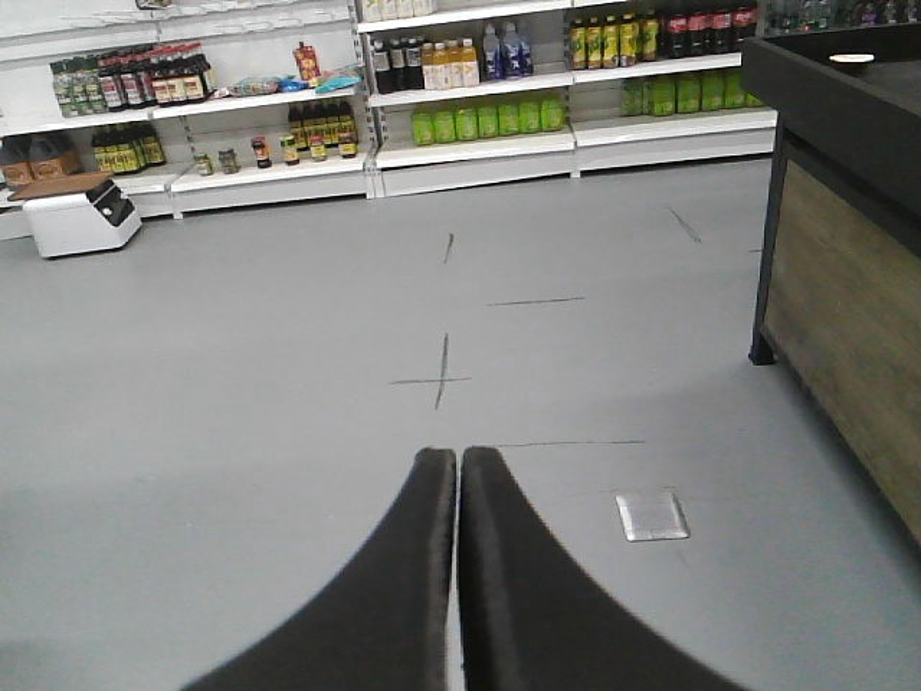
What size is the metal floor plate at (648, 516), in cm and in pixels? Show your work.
Actual size ≈ 11.8 cm
Endpoints: (621, 519), (682, 513)
Size in the image = √((682 − 621)² + (519 − 513)²) = 61 px
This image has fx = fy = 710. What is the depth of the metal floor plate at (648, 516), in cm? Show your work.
Depth = focal length × actual size ÷ size in the image = 710 × 11.8 ÷ 61 = 137.3 cm
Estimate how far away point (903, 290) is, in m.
1.092
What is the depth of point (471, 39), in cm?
312.8
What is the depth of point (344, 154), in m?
3.376
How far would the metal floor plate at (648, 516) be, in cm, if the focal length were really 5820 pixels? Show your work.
Depth = focal length × actual size ÷ size in the image = 5820 × 11.8 ÷ 61 = 1125.8 cm
